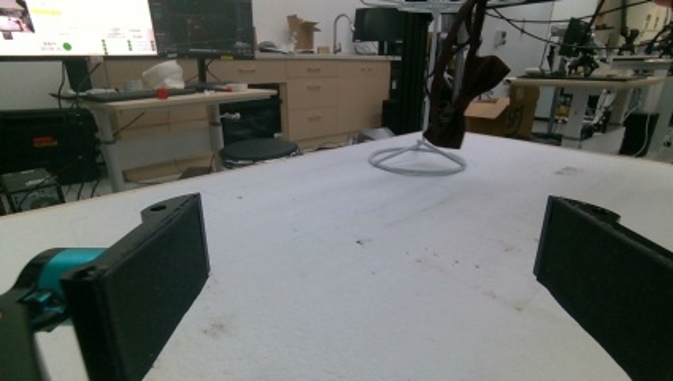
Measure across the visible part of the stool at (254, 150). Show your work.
True size: about 30.1 cm
Edge pixels: (221, 157), (293, 143)
Apparent size = sqrt((293 - 221)^2 + (157 - 143)^2) = 73 px
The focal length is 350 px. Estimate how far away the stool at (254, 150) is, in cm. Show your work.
Distance = focal length * true size / apparent size = 350 * 30.1 / 73 = 144.3 cm
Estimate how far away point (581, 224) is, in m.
0.070
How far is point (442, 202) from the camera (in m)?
0.360
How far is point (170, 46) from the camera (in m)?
1.728
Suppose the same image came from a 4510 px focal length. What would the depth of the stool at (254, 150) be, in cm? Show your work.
Distance = focal length * true size / apparent size = 4510 * 30.1 / 73 = 1859.6 cm
